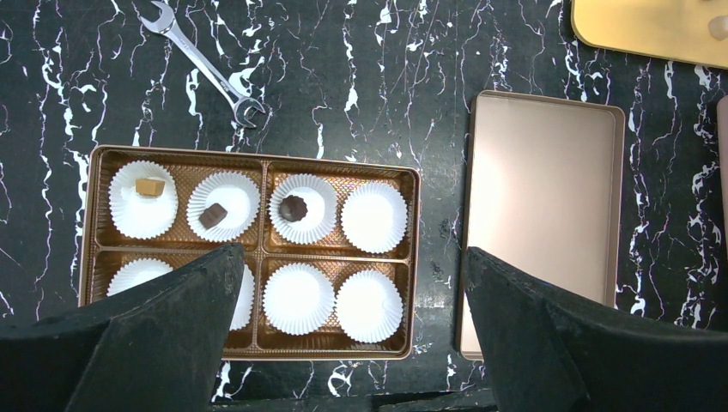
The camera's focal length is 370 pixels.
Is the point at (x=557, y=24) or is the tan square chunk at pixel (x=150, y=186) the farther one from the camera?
The point at (x=557, y=24)
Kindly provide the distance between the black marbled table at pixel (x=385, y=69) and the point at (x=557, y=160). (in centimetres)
Roughly 24.4 centimetres
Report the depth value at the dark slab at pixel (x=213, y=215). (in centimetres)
Roughly 39.1 centimetres
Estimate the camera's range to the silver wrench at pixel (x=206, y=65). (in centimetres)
Roughly 40.9 centimetres
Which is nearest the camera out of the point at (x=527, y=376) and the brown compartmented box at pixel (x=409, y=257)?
The point at (x=527, y=376)
